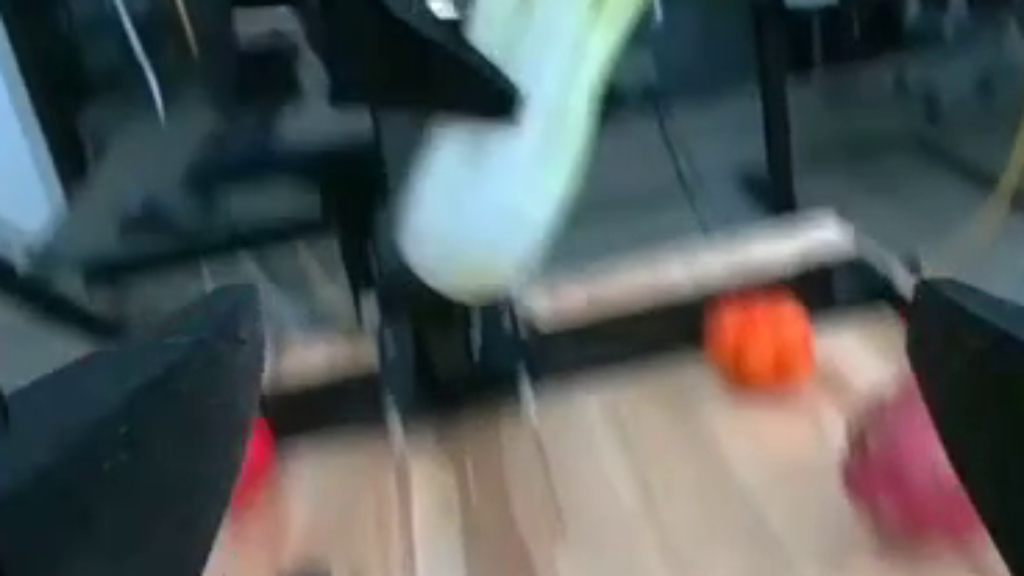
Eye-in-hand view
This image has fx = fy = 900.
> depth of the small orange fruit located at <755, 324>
around 672 millimeters
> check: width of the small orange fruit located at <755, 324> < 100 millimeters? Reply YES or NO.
YES
